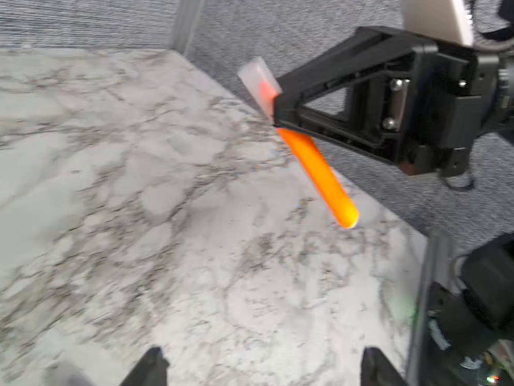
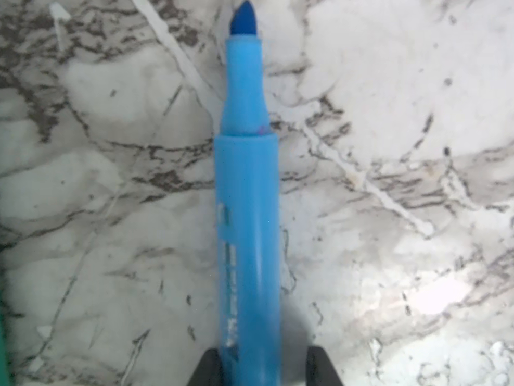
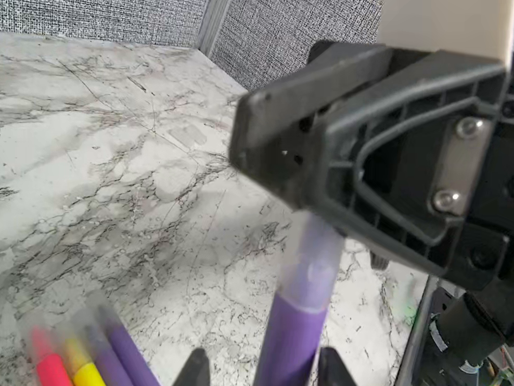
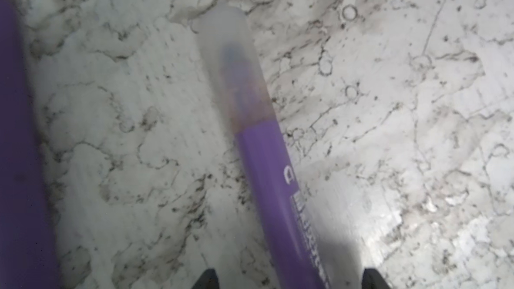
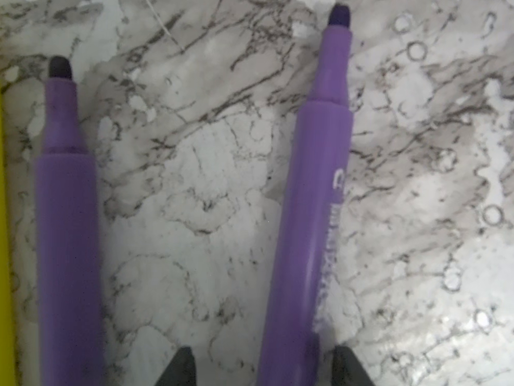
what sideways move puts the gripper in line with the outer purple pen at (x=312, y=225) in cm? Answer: 1.3 cm to the right
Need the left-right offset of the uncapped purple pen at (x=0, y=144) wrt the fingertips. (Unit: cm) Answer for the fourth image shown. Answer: 8.6 cm to the left
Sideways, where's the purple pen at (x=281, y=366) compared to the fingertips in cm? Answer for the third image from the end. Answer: 0.5 cm to the right
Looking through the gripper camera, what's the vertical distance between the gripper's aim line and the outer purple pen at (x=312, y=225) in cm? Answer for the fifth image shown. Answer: 3.7 cm up
